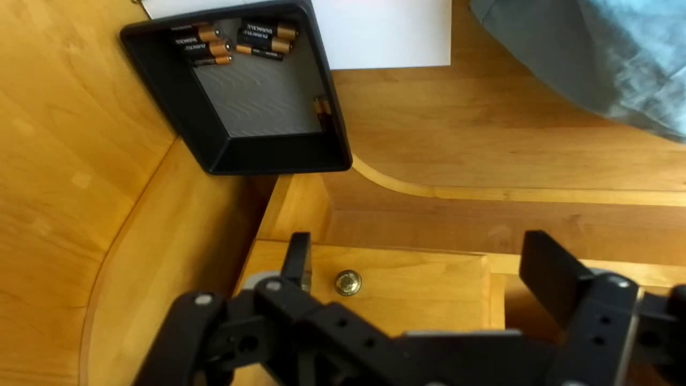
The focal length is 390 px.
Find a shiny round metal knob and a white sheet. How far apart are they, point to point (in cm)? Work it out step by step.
Shiny round metal knob: pixel (349, 279), depth ≈ 30.6 cm
White sheet: pixel (382, 34), depth ≈ 33.9 cm
Gap across the image ≈ 20.7 cm
Depth gap = 33.9 − 30.6 = 3.3 cm
Total distance = √(gap across the image² + depth gap²) = √(20.7² + 3.3²) = 21.0 cm
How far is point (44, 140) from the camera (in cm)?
28.9
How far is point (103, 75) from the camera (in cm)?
33.1
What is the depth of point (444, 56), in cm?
34.4
